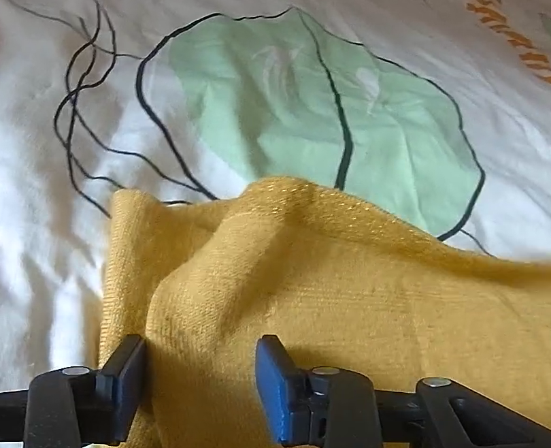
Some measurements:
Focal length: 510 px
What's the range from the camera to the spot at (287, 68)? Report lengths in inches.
13.4 inches

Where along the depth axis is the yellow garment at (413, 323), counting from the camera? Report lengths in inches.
7.4 inches

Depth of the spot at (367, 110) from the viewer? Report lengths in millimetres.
330 millimetres

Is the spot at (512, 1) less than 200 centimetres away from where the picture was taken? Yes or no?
Yes

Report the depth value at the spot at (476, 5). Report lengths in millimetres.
804 millimetres

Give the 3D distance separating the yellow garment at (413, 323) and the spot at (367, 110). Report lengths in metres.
0.181 metres

